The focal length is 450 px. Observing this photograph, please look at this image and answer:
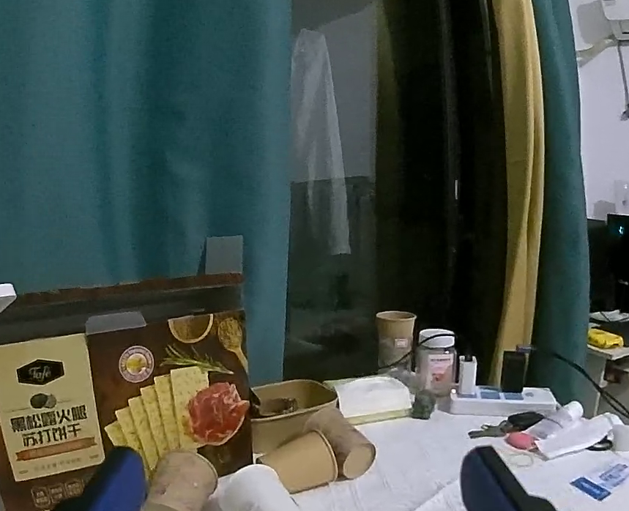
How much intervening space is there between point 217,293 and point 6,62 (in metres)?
0.40

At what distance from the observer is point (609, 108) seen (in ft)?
6.13

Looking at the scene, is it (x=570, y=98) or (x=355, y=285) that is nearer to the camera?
(x=570, y=98)

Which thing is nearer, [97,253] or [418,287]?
[97,253]

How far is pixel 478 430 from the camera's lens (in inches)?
24.57

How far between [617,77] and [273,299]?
2239 millimetres

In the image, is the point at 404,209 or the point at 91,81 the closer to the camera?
the point at 91,81

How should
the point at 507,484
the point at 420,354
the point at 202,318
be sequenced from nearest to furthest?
the point at 507,484 < the point at 202,318 < the point at 420,354

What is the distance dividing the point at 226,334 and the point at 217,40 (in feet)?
1.31

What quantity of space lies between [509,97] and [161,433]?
1.14 meters

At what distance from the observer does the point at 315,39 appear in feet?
5.23

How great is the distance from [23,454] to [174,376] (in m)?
0.20

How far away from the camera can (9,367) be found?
36.2cm

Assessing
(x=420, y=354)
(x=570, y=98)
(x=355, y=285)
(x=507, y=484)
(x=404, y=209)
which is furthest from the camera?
(x=355, y=285)

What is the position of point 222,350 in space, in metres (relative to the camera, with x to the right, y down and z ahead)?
(-0.109, 0.112, 0.520)

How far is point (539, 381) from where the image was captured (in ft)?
3.73

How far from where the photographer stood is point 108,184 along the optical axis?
0.55 metres

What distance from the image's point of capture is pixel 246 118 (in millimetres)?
596

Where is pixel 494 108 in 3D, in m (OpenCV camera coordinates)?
(0.517, -0.441, 1.191)

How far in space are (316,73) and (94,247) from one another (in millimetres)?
1294

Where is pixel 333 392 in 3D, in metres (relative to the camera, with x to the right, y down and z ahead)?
(0.030, 0.209, 0.669)

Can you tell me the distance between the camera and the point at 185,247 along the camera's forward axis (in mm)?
614

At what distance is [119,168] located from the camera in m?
0.56
